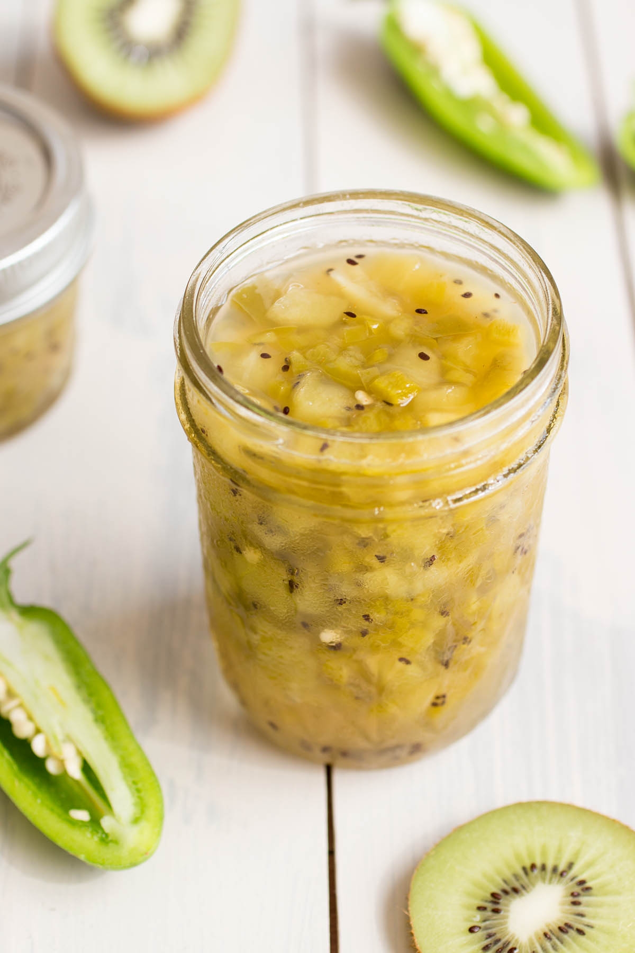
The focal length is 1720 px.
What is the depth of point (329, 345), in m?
0.32
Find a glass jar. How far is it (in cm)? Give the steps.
Position in the image: (366, 515)
Edges: (366, 763), (376, 191)
Apparent span = √((376 - 366)² + (763 - 191)²) = 572 px
True span ≈ 10.9 cm
Distance from the camera = focal length × true span / apparent span = 1720 × 10.9 / 572 = 32.8 cm
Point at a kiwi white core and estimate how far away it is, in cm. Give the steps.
Position in the image: (535, 910)
Edges: (511, 933), (562, 886)
Apparent span = √((562 - 511)² + (933 - 886)²) = 69 px
True span ≈ 1.3 cm
Distance from the camera = focal length × true span / apparent span = 1720 × 1.3 / 69 = 32.4 cm
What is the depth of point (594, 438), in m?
0.44
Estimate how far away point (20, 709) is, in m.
0.36
